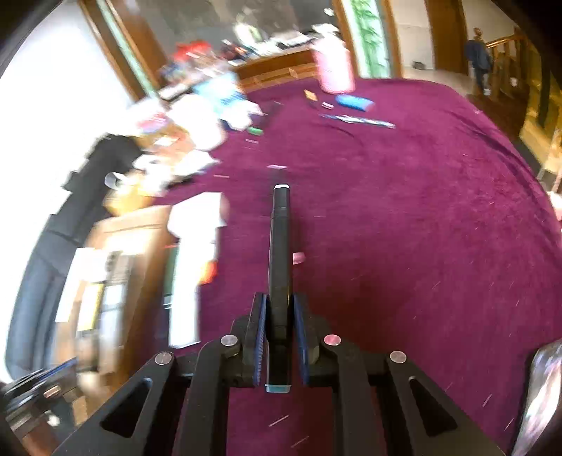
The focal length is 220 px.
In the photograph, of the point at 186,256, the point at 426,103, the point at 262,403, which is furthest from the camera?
the point at 426,103

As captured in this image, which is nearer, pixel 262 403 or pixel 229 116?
pixel 262 403

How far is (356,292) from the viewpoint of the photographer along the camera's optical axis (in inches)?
6.98

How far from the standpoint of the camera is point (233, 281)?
22.3cm

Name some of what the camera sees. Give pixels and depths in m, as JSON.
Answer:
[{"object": "black marker", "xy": [280, 260], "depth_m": 0.135}, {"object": "pink container", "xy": [334, 68], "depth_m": 0.371}, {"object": "cardboard box", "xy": [119, 253], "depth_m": 0.301}, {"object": "maroon tabletop", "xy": [422, 228], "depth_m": 0.187}, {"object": "maroon tablecloth", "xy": [404, 228], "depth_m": 0.194}]

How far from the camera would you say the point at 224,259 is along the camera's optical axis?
0.243 metres

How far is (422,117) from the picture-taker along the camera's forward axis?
29.3cm

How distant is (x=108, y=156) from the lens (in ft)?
3.302

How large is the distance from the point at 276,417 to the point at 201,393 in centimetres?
12.9

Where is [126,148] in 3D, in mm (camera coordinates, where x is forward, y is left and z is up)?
(1119, 1039, 641)

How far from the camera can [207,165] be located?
37.5 centimetres

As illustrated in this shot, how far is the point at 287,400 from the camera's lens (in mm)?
141

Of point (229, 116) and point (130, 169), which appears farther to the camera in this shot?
point (130, 169)

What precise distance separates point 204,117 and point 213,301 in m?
0.366

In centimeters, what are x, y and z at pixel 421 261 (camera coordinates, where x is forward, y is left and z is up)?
(17.0, -13.5, -1.9)

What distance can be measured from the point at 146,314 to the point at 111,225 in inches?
8.94

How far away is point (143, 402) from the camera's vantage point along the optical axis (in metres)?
0.050

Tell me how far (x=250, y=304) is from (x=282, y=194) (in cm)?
10.9
